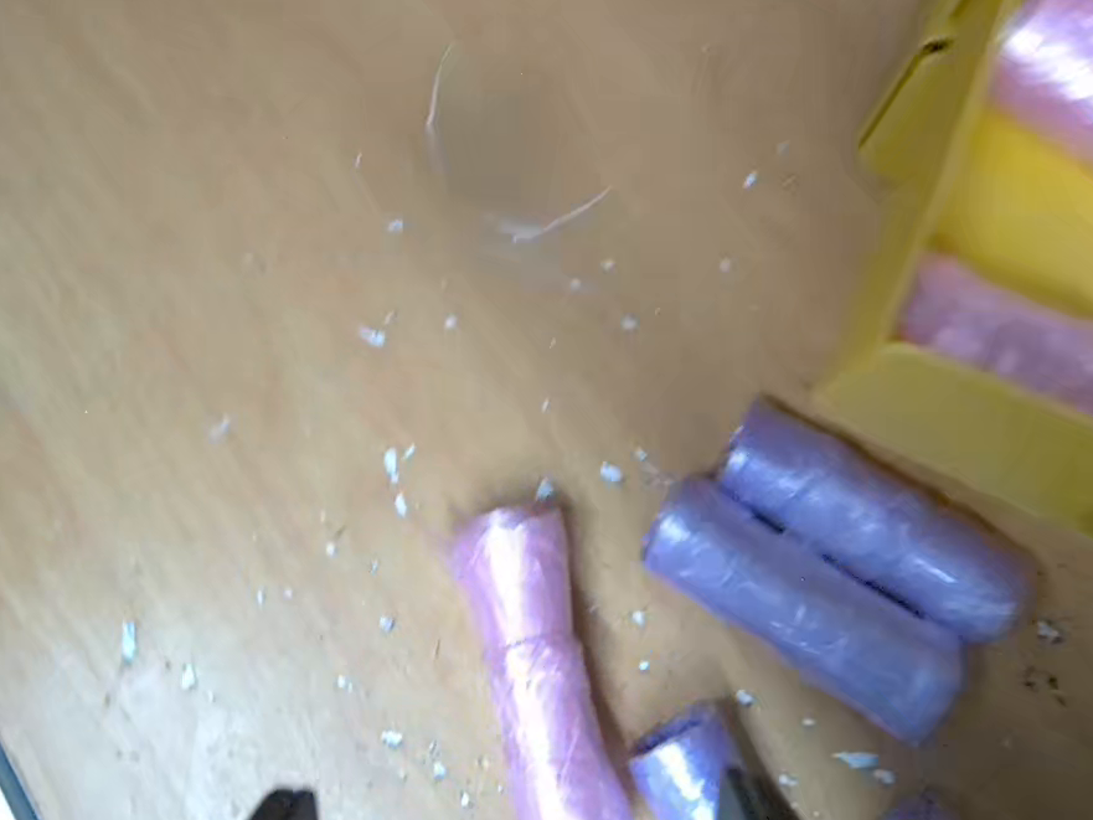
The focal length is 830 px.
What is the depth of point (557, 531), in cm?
28.6
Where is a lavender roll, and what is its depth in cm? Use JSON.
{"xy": [849, 638], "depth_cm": 26.6}
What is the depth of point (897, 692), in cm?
26.2
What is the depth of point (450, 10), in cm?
37.7
